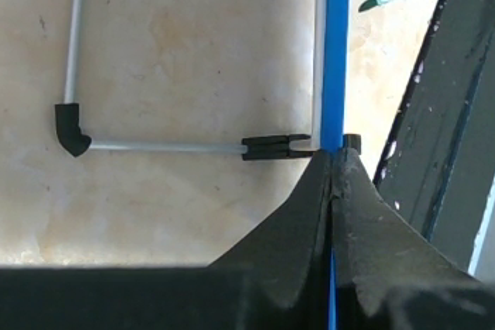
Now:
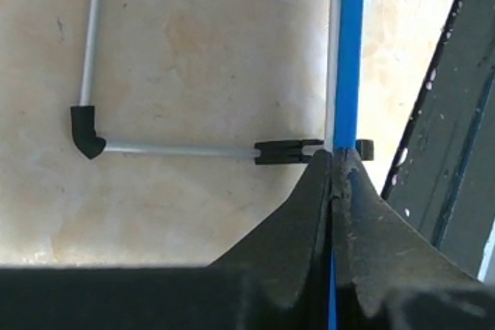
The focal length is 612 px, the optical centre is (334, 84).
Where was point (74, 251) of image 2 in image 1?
[61, 250]
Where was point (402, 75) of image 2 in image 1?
[389, 68]
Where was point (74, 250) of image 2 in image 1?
[61, 248]
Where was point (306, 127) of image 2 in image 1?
[294, 122]
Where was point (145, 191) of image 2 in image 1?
[132, 188]
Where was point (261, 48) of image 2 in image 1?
[247, 43]
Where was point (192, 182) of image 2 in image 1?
[179, 179]
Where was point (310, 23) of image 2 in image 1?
[296, 17]
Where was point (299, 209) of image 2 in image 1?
on the gripper
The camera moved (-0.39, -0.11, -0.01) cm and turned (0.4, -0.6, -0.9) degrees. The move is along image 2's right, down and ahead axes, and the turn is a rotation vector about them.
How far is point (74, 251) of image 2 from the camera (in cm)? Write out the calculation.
In image 1: (61, 250)
Lens distortion: small
Without the rotation = (61, 250) rotated by (-0.4, 0.6, 0.9) degrees = (66, 250)
Shift in x = 66 - 74 = -8 px, too small to triangulate
Estimated depth ≈ 28.4 cm
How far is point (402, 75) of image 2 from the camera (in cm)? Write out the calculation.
In image 1: (389, 68)
Lens distortion: small
Without the rotation = (389, 68) rotated by (-0.4, 0.6, 0.9) degrees = (396, 73)
Shift in x = 396 - 402 = -6 px, too small to triangulate
Estimated depth ≈ 43.6 cm
